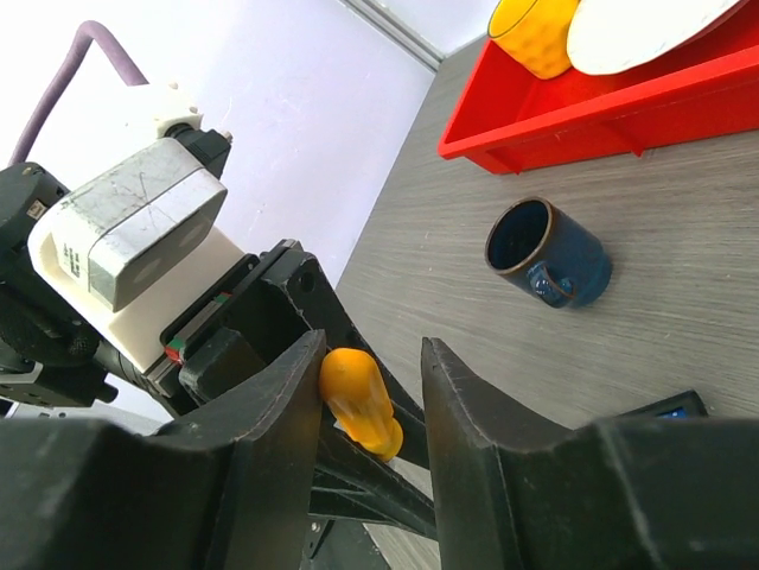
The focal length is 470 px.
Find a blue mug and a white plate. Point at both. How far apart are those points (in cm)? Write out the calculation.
Blue mug: at (539, 248), depth ≈ 31.4 cm
White plate: at (614, 35), depth ≈ 41.5 cm
Gap in the image plane ≈ 22.7 cm
Depth gap = 41.5 - 31.4 = 10.1 cm
Total distance = √(gap in the image plane² + depth gap²) = √(22.7² + 10.1²) = 24.8 cm
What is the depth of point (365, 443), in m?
0.154
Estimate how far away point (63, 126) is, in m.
0.695
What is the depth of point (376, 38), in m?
0.889
